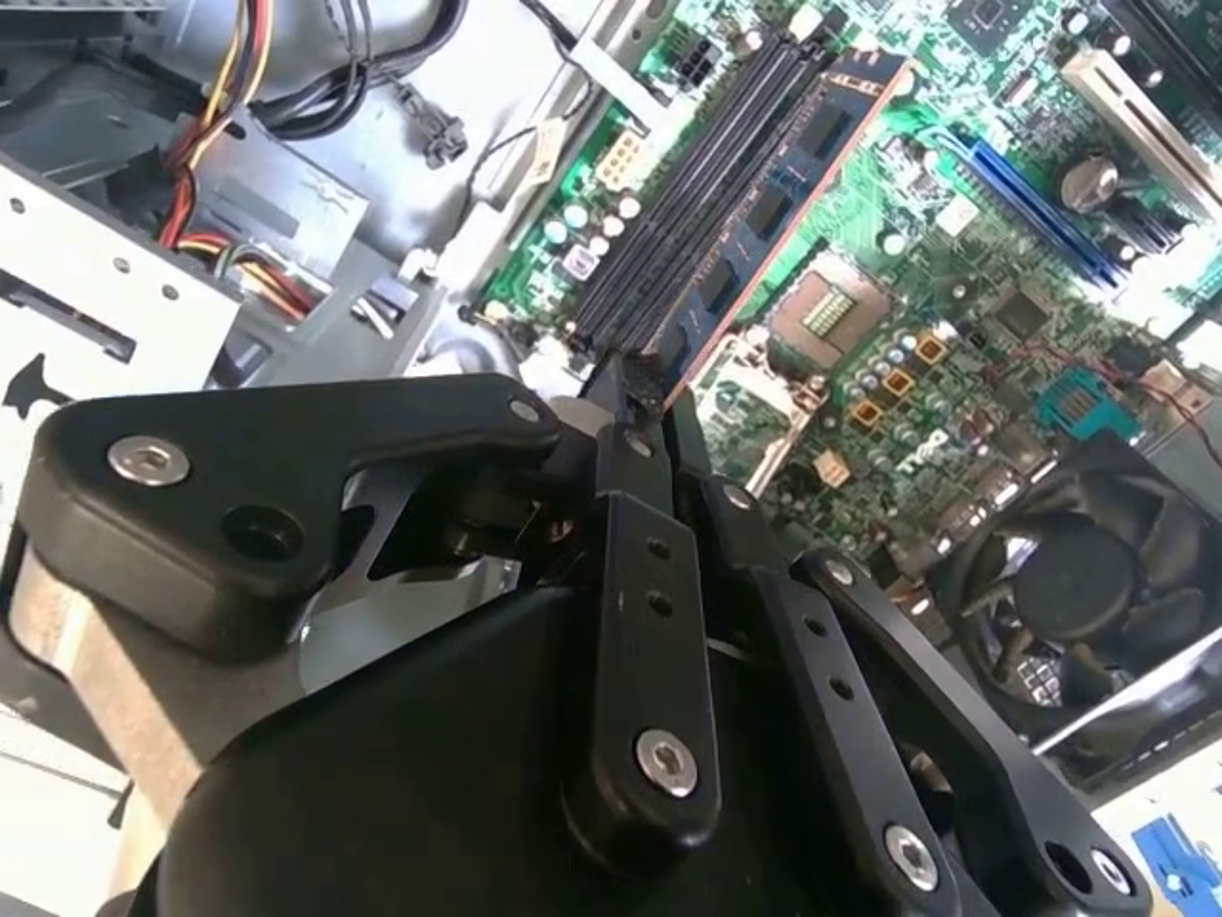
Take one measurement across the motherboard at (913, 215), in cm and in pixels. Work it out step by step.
Actual span ≈ 24.8 cm
Edge pixels: (661, 42), (1195, 410)
Apparent span = √((1195 − 661)² + (410 − 42)²) = 649 px
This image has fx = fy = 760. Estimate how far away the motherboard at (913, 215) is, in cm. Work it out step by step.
Depth = focal length × actual span ÷ apparent span = 760 × 24.8 ÷ 649 = 29.0 cm
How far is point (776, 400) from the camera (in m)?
0.325
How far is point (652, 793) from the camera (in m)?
0.061
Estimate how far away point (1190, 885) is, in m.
0.337
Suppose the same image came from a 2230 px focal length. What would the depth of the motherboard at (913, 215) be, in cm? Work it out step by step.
Depth = focal length × actual span ÷ apparent span = 2230 × 24.8 ÷ 649 = 85.2 cm
